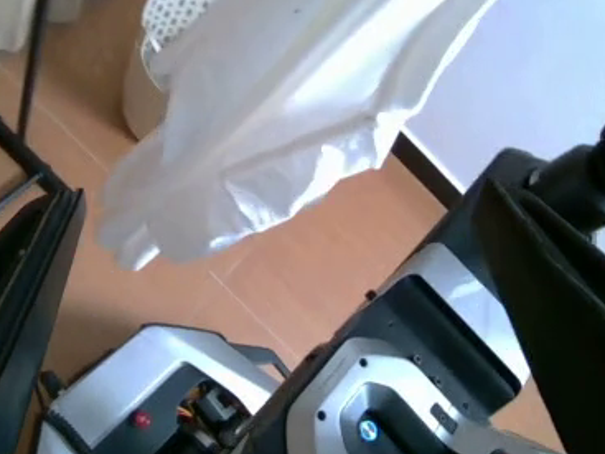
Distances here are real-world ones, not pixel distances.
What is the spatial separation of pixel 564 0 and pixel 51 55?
129.6cm

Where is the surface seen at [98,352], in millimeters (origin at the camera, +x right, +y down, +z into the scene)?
(-462, 284, 1169)

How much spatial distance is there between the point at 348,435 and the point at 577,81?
1368 mm

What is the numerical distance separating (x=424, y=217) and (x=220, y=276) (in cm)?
80.1

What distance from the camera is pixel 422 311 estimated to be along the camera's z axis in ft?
1.665

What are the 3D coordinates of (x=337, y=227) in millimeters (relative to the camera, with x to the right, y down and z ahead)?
(99, -1, 1665)

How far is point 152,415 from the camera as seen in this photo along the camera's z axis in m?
0.959

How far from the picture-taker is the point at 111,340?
119.6 centimetres

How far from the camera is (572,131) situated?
5.183 ft

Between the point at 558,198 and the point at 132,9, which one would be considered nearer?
the point at 558,198

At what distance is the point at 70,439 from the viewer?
844mm

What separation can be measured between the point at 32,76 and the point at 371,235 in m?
1.099

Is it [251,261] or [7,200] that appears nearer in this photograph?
[7,200]

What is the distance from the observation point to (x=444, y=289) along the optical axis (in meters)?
0.508

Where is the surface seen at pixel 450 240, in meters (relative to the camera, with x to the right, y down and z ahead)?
(0.138, 0.012, 0.530)

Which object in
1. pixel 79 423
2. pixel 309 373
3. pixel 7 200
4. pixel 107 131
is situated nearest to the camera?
pixel 309 373

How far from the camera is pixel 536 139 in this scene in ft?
5.387

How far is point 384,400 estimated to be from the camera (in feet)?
1.480

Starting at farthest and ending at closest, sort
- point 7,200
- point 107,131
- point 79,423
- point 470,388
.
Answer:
point 107,131 → point 7,200 → point 79,423 → point 470,388

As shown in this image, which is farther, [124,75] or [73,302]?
[124,75]

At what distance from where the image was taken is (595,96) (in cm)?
148.7

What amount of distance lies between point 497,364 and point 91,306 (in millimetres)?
958

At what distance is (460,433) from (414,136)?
4.805 ft
